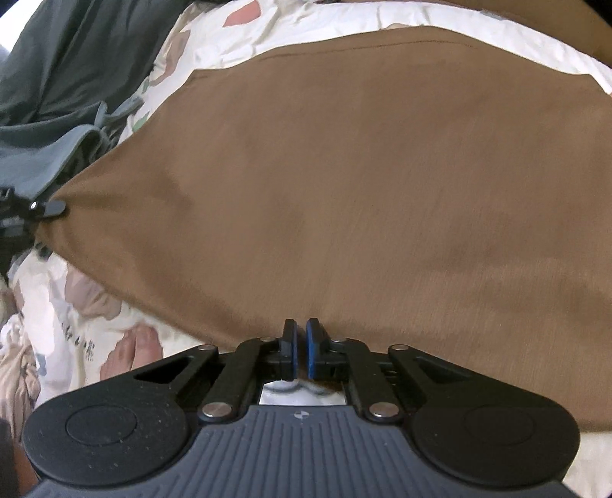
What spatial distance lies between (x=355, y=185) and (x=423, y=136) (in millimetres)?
66

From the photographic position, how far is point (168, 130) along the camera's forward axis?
30.8cm

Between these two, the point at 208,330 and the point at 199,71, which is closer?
the point at 208,330

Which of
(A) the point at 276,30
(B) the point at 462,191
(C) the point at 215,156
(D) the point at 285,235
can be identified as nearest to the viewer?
(B) the point at 462,191

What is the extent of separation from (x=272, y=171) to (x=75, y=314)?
0.31 metres

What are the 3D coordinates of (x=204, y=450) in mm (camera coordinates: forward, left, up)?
(44, 19, -37)

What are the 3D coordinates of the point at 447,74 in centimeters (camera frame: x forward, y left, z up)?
(18.8, -13.1, 16.6)

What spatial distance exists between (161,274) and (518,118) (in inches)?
12.82

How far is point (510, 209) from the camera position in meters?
0.14

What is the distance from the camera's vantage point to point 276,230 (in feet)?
0.66

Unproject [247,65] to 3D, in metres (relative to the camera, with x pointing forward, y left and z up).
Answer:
(0.297, 0.069, 0.250)

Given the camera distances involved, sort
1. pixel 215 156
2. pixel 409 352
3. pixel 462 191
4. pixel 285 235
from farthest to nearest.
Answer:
1. pixel 215 156
2. pixel 285 235
3. pixel 462 191
4. pixel 409 352

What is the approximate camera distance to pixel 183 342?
0.21 metres

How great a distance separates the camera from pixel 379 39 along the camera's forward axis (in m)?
0.23

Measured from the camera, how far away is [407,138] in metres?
0.18

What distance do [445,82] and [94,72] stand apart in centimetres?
64.6

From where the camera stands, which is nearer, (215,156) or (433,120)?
(433,120)

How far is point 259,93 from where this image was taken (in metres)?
0.27

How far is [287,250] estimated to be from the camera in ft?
0.64

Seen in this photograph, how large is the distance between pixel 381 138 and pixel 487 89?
0.12 metres

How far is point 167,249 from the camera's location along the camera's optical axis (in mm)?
237

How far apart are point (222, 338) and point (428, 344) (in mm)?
133
